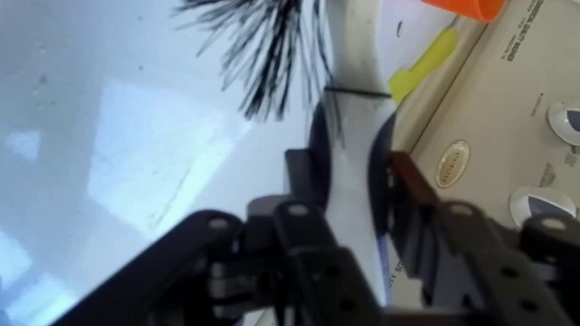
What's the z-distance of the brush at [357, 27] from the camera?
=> Around 14.7 centimetres.
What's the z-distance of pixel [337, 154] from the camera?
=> Around 14.9 centimetres.
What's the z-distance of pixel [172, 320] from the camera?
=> Around 9.8 centimetres.
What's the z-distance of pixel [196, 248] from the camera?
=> Around 11.0 centimetres.
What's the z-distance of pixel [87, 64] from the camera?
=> Around 16.8 centimetres.
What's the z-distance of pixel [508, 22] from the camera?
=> Around 50.3 centimetres.
